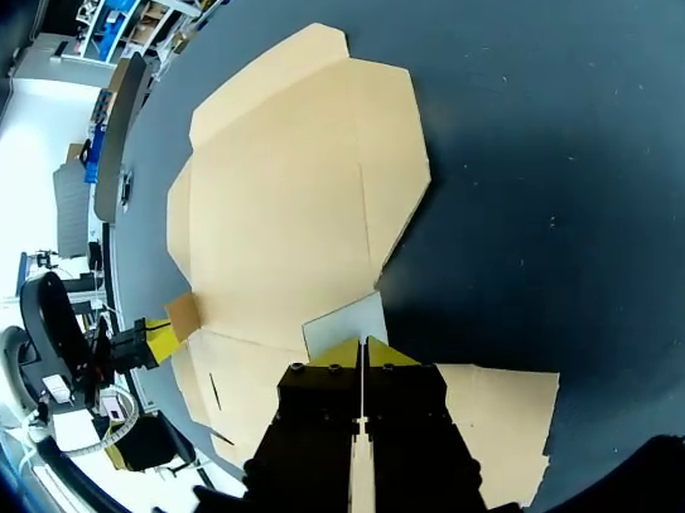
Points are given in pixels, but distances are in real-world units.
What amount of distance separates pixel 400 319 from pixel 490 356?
0.151ft

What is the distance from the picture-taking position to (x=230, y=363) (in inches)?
8.01

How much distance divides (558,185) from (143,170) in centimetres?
53.9

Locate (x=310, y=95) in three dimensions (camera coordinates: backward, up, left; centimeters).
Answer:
(-14.5, 10.1, 2.2)

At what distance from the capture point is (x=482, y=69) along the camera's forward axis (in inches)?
3.59

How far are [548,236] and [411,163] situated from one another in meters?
0.069

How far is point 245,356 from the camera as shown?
189 mm

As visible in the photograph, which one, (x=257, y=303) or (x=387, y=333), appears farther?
(x=257, y=303)

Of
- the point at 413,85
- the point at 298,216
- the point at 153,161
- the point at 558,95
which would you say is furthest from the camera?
the point at 153,161

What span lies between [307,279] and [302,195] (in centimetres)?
4.8

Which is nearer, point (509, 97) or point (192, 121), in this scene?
point (509, 97)

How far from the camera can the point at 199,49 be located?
264 mm

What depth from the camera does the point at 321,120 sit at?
141mm

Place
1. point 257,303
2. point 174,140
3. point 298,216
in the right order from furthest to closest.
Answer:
point 174,140 > point 257,303 > point 298,216

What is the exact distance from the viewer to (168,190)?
27.0 cm

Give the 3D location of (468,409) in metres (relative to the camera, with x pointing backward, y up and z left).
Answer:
(-0.103, -0.075, -0.059)

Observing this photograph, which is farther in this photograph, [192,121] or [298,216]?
[192,121]

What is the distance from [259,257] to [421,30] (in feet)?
0.573

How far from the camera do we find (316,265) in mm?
146

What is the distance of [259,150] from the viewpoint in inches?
6.72

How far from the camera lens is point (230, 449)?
22.9 cm

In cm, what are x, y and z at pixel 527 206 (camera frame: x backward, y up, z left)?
(-8.8, 2.0, -7.6)

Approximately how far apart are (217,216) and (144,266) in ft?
0.853
